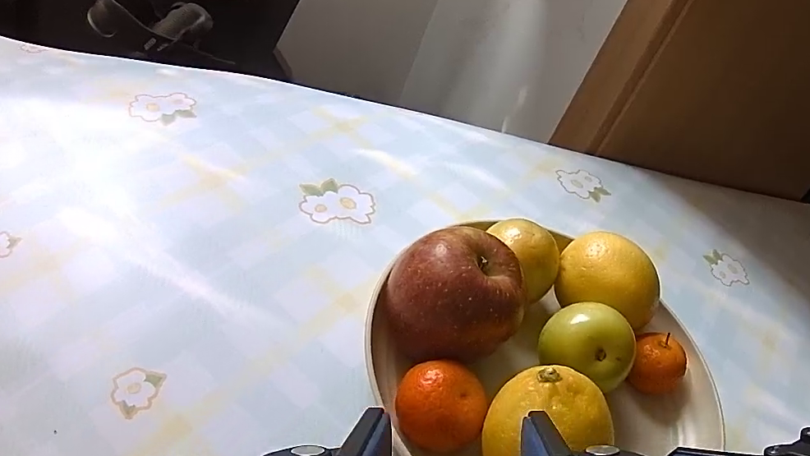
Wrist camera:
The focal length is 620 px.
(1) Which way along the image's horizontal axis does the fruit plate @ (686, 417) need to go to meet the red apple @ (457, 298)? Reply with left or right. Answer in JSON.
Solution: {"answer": "left"}
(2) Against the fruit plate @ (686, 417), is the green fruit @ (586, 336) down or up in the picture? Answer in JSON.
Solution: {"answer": "up"}
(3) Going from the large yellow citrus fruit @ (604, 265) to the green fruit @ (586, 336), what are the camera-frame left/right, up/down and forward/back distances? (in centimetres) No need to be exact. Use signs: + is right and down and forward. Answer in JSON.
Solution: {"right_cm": -2, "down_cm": 3, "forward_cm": -3}
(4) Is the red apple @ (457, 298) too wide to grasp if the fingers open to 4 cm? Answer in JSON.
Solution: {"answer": true}
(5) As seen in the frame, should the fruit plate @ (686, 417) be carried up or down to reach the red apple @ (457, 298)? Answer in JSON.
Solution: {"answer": "up"}
